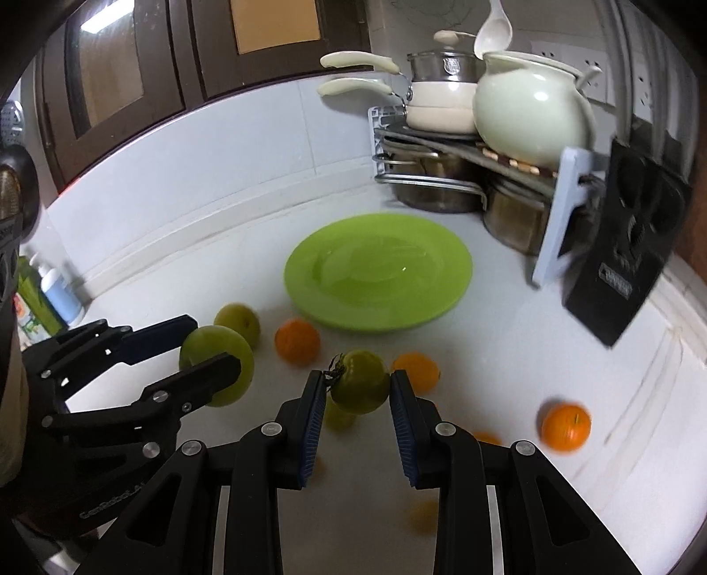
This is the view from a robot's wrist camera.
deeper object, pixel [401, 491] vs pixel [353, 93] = pixel [353, 93]
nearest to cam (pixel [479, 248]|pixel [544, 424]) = pixel [544, 424]
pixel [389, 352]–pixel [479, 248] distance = 21 cm
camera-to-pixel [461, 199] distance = 39 cm
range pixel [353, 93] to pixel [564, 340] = 53 cm
